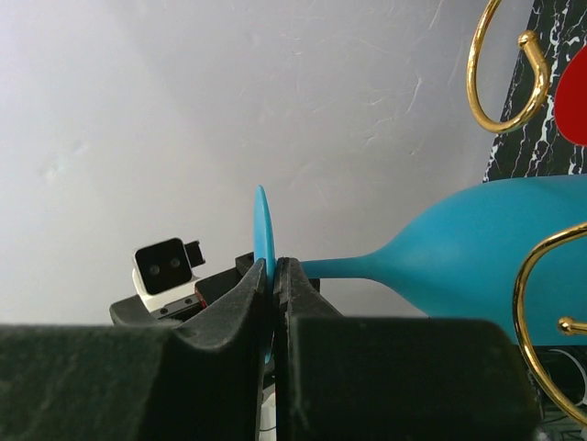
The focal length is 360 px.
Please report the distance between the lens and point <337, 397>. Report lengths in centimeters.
About 3.2 centimeters.
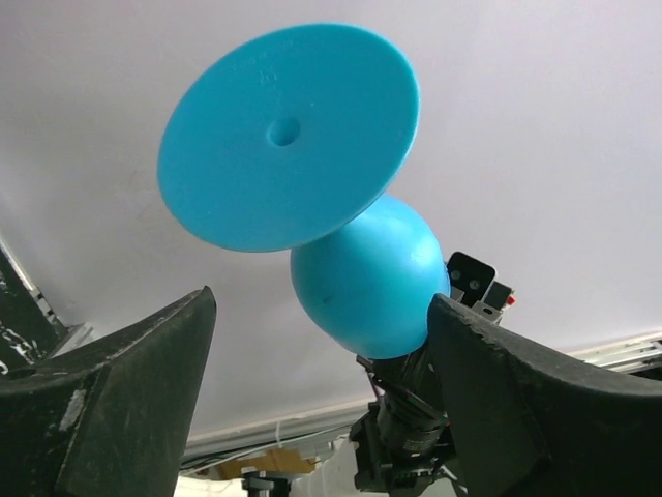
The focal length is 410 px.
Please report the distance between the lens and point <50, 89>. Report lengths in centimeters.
About 50.7 centimeters.
